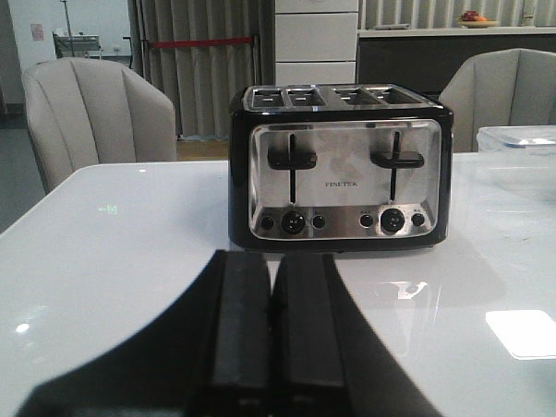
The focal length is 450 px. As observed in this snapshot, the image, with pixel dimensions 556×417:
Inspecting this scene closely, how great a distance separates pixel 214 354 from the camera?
0.079 metres

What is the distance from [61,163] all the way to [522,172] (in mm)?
1243

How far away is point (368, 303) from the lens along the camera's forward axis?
0.454 metres

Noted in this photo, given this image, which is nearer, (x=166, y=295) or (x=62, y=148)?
(x=166, y=295)

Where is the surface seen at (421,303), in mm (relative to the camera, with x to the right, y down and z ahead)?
(140, 93, 451)

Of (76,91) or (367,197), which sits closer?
(367,197)

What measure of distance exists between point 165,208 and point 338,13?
117.86 inches

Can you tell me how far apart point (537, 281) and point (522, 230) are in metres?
0.134

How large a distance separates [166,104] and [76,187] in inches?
35.18

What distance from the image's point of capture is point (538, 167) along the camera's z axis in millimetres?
773

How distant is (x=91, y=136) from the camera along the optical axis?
4.936 feet

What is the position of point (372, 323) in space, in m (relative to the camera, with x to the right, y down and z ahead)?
(0.086, 0.104, 0.422)

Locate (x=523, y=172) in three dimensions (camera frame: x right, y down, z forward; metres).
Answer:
(0.433, -0.065, 0.807)

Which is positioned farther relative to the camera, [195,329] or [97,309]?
[97,309]

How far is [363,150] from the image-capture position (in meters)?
0.496

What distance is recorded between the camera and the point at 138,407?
0.062 m

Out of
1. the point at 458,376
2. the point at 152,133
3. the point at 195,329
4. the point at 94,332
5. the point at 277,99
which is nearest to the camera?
the point at 195,329

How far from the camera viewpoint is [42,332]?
41.6 centimetres

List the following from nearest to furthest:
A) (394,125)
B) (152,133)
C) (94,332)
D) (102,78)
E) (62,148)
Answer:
(94,332) < (394,125) < (62,148) < (102,78) < (152,133)

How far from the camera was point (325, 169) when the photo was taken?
504 millimetres

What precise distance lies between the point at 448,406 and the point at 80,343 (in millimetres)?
301

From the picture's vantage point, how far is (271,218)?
51.9cm

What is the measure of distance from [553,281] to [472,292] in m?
0.093
